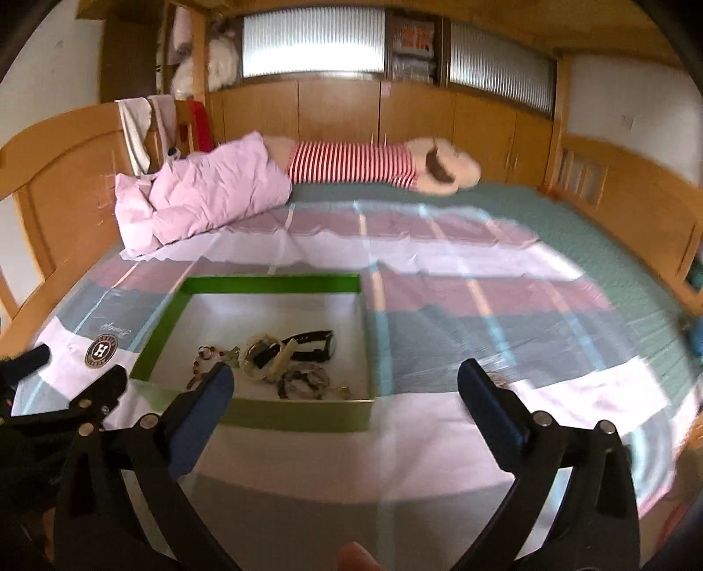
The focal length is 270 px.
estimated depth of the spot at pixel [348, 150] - 100.9 cm
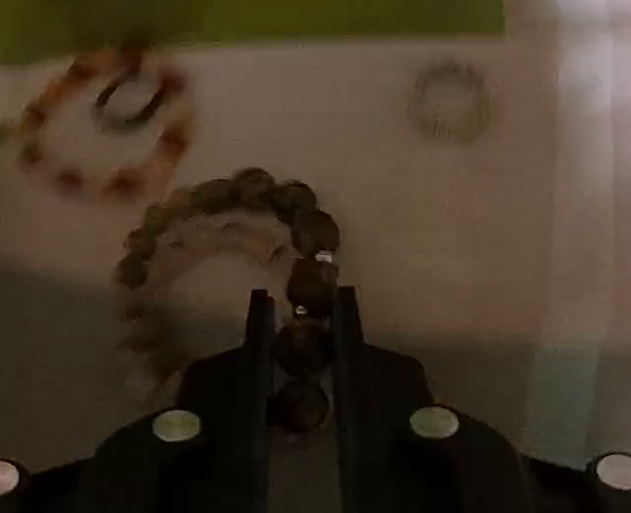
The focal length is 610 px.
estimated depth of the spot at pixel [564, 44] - 14.7 cm
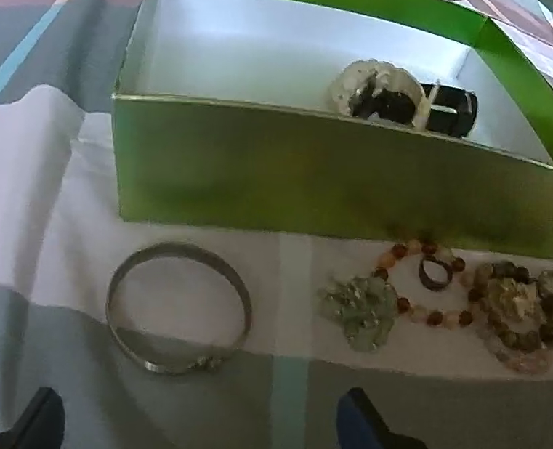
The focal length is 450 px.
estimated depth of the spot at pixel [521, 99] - 29.6 cm
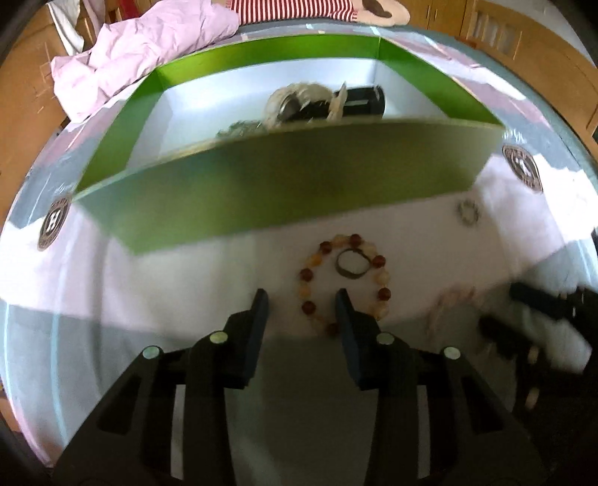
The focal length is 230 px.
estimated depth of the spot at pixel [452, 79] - 12.5 cm
